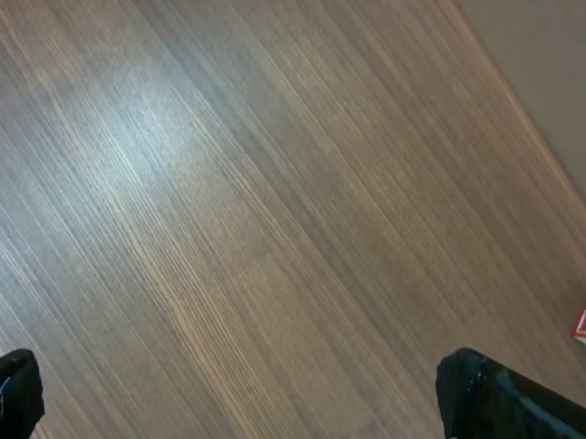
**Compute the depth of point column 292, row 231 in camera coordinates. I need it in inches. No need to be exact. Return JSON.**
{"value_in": 14}

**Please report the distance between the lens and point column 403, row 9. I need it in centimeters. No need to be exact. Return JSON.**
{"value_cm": 42}

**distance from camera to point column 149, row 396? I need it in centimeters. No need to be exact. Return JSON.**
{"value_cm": 32}

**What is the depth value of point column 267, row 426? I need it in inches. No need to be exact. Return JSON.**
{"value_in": 13}

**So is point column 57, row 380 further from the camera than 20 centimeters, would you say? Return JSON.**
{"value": true}

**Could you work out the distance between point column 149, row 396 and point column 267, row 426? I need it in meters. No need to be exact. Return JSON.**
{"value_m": 0.10}

